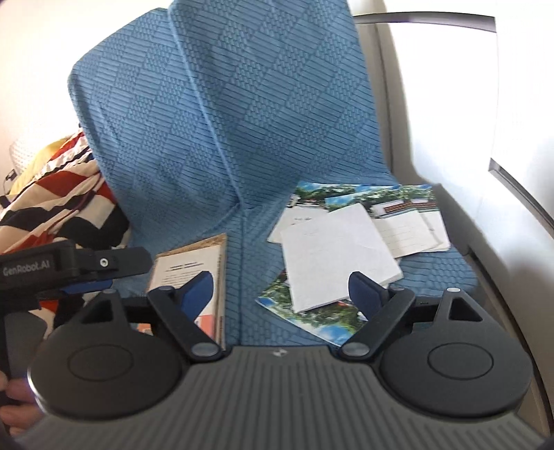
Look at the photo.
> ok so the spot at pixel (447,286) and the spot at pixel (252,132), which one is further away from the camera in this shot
the spot at pixel (252,132)
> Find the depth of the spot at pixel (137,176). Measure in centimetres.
59.8 centimeters
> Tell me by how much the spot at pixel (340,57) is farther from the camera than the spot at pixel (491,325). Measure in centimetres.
39.0 centimeters
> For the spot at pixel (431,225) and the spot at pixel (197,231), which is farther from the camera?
the spot at pixel (197,231)
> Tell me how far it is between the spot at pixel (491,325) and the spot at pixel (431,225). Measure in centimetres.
41.4 centimeters
